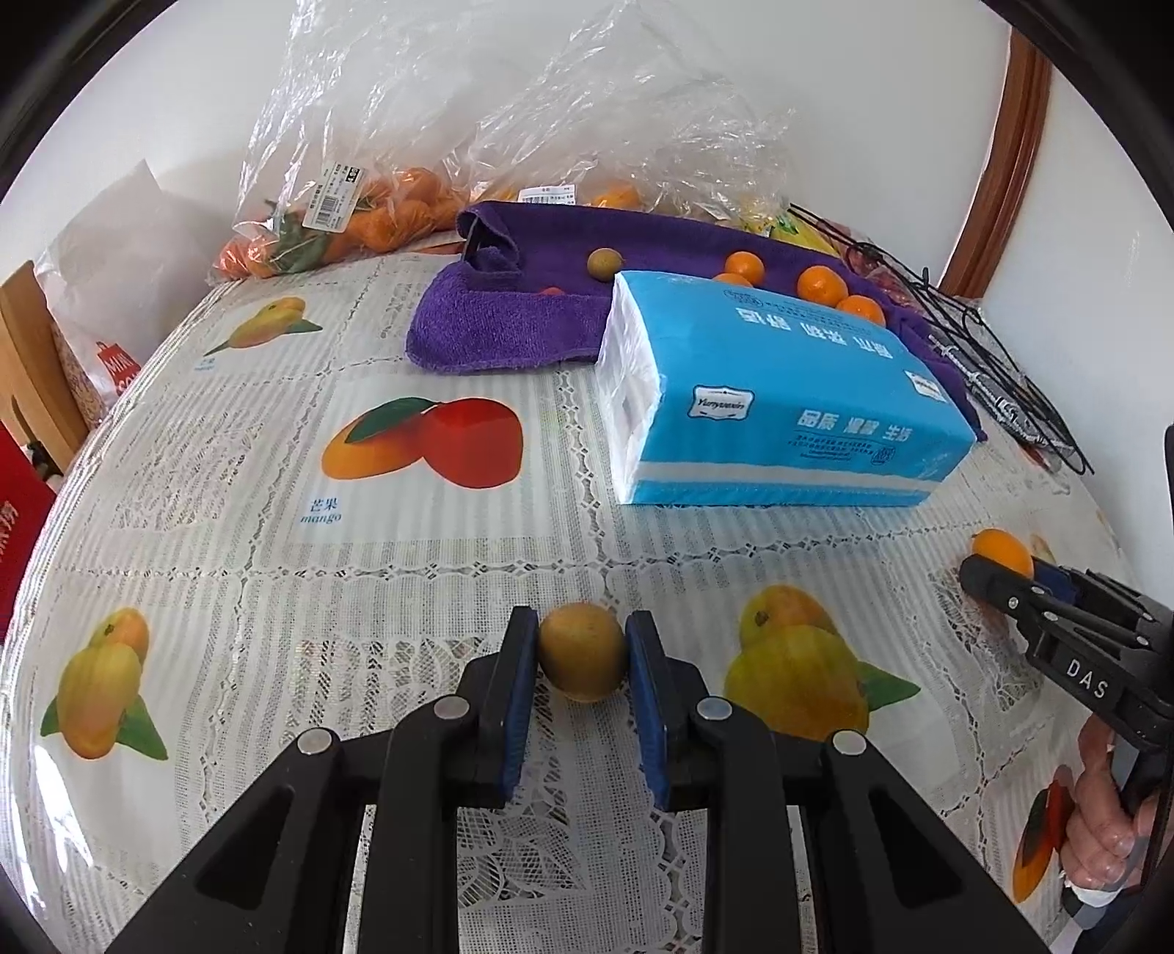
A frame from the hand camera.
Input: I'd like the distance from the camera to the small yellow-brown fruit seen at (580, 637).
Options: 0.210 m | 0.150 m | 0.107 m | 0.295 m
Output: 0.107 m
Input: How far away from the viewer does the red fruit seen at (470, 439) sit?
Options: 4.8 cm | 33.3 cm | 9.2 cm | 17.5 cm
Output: 17.5 cm
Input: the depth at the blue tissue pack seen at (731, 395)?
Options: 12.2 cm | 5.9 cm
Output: 12.2 cm
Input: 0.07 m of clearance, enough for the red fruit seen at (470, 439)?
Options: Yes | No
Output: Yes
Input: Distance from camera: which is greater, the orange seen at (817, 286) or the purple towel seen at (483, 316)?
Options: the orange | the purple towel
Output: the orange
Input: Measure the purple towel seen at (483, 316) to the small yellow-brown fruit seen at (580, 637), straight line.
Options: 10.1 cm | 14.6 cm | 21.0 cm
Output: 14.6 cm
